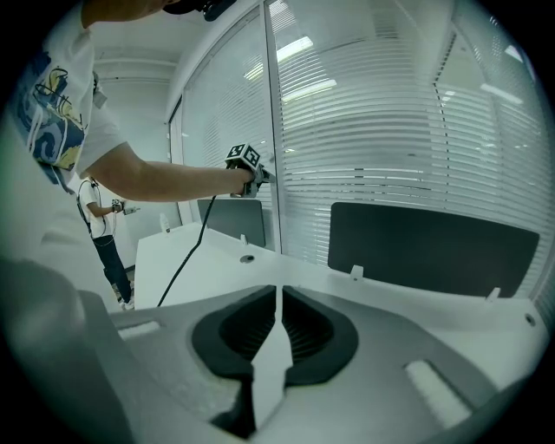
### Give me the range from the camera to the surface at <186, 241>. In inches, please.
Its depth is about 31.1in.

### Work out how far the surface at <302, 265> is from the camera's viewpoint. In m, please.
Roughly 0.496m from the viewpoint.

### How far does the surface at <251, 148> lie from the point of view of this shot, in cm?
The camera is 35.9cm from the surface at <251, 148>.

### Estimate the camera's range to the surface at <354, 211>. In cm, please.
It's about 34.3cm away.

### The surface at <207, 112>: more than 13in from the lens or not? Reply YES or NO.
YES

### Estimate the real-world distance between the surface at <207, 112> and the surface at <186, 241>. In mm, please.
I'd say 956mm.

